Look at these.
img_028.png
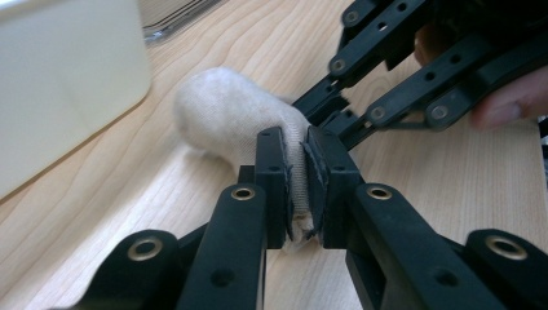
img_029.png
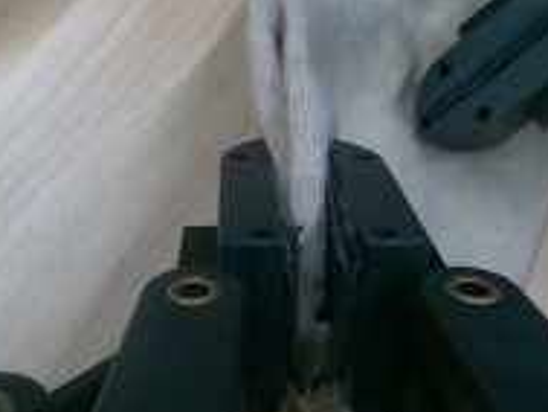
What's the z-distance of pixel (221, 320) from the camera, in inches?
2.8
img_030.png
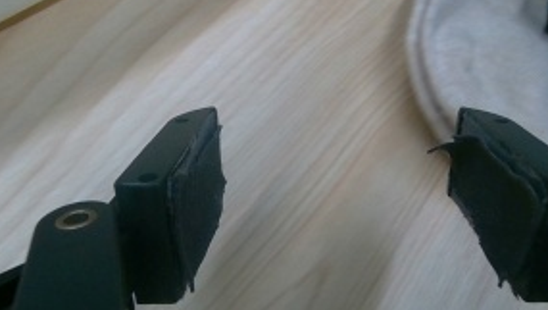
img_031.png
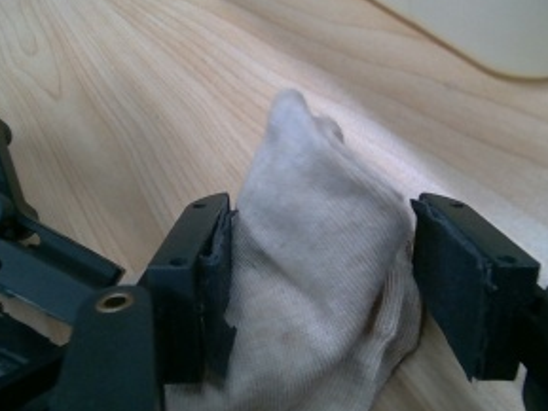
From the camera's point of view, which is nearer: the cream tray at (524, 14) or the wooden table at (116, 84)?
cream tray
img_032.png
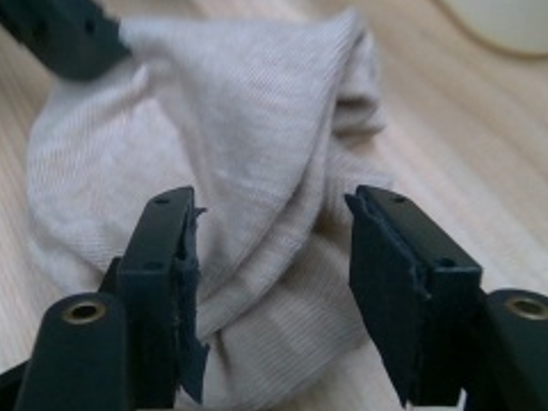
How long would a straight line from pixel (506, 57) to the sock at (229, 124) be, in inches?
4.4
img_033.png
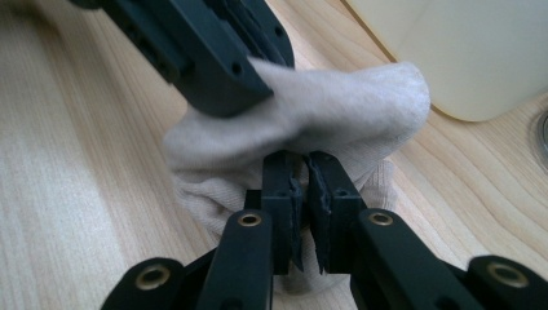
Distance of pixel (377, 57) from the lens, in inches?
6.5
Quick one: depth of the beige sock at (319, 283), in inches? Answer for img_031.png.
3.1
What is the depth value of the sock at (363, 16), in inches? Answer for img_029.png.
5.7
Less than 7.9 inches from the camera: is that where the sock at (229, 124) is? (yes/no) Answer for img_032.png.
Yes
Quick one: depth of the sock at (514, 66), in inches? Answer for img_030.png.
6.0
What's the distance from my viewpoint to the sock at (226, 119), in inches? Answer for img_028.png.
4.1
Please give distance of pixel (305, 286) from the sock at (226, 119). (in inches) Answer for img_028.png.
3.2
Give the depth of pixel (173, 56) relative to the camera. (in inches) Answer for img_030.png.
5.8
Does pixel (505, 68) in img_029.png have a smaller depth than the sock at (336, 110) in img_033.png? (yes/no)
No
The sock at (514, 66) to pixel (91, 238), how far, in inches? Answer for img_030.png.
6.1
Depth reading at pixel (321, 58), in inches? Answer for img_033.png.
6.3
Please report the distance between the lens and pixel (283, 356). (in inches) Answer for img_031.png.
3.0
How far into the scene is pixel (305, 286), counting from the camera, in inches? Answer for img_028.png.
4.9
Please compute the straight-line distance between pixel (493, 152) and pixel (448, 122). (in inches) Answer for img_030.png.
2.4
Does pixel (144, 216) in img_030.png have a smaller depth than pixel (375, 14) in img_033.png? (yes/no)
Yes
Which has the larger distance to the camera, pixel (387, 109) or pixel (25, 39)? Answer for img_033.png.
pixel (25, 39)
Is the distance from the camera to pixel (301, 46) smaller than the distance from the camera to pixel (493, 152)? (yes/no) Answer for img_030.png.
No
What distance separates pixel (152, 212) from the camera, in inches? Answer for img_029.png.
5.1
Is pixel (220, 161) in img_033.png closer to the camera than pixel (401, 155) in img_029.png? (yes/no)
Yes
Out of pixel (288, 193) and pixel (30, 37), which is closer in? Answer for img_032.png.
pixel (288, 193)
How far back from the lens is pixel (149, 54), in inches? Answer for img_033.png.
2.7
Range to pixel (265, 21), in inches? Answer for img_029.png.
5.4
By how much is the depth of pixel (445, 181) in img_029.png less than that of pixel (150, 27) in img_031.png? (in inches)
3.0
